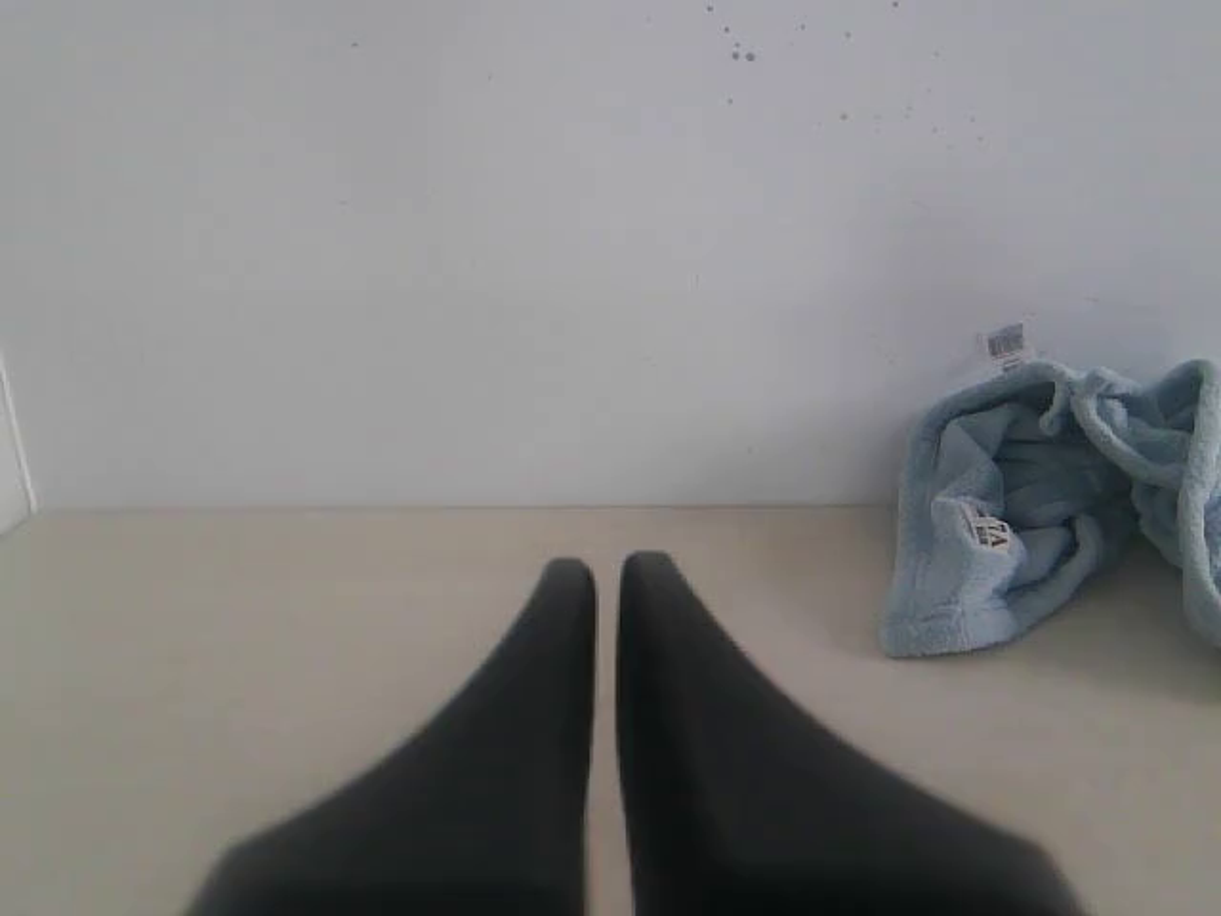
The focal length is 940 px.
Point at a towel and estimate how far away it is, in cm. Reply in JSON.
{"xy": [1040, 466], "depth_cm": 57.5}
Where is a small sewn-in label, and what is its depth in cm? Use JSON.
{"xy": [989, 529], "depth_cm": 52.2}
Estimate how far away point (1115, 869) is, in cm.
37.7
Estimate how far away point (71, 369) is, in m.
0.681
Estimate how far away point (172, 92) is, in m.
0.611
